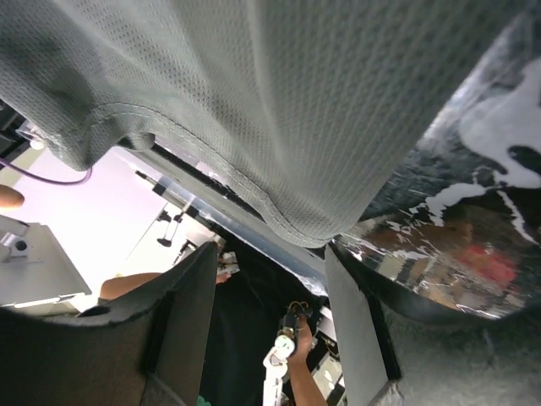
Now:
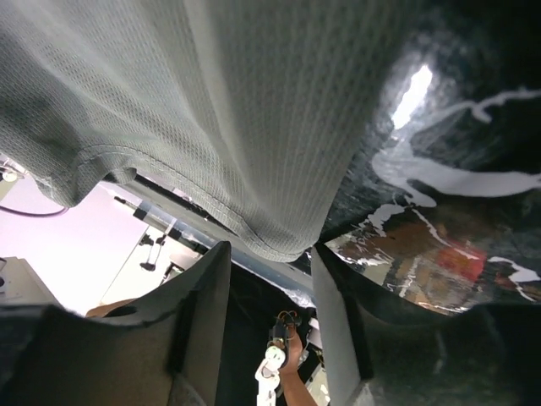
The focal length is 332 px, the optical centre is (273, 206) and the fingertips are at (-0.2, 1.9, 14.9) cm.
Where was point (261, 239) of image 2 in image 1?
[287, 220]
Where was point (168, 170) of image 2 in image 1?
[188, 136]
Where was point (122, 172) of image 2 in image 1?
[139, 137]
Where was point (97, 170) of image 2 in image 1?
[112, 132]
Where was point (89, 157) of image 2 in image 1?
[103, 117]
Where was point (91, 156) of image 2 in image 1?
[106, 116]
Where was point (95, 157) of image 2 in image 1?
[109, 117]
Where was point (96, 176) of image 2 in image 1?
[111, 138]
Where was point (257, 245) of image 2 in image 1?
[281, 226]
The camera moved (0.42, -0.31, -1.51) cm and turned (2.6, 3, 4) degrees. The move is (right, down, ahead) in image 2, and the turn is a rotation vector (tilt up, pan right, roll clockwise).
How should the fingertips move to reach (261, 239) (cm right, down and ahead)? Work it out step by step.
Match in image 1: (287, 220)
Lens distortion: small
With the camera's turn undone = (287, 220) rotated by (-2.6, -3, -4) degrees = (271, 235)
Shift in x = 271 - 261 = 10 px
Pixels from centre = 271 - 273 = -2 px
Depth = (focal length · move right - pixels from centre · move ahead) / shift = (332 · 0.42 - (-2) · (-1.51)) / 10 = (139.44 - 3.02) / 10 = 136.42 / 10 = 13.6 cm
Right of the camera = (x - centre x) · depth / focal length = (261 - 273) · 13.6 / 332 = -0.5 cm
Down from the camera = (y - centre y) · depth / focal length = (239 - 206) · 13.6 / 332 = 1.4 cm
From the fingertips = (right, down, depth) - fingertips = (-0.5, 1.4, 13.6) - (-0.2, 1.9, 14.9) = (-0.3, -0.5, -1.3) cm
Between the fingers? maybe
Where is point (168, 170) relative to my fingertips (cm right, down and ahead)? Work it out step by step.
Match in image 1: (188, 136)
Lens distortion: small
With the camera's turn undone = (188, 136) rotated by (-2.6, -3, -4) degrees = (166, 157)
Shift in y = 157 - 170 = -13 px
Pixels from centre = 157 - 206 = -49 px
Depth = (focal length · move down - pixels from centre · move ahead) / shift = (332 · (-0.31) - (-49) · (-1.51)) / (-13) = (-102.92 - 73.99) / (-13) = -176.91 / (-13) = 13.6 cm
Right of the camera = (x - centre x) · depth / focal length = (168 - 273) · 13.6 / 332 = -4.3 cm
Down from the camera = (y - centre y) · depth / focal length = (170 - 206) · 13.6 / 332 = -1.5 cm
From the fingertips = (right, down, depth) - fingertips = (-4.3, -1.5, 13.6) - (-0.2, 1.9, 14.9) = (-4.1, -3.4, -1.3) cm
Between the fingers? no
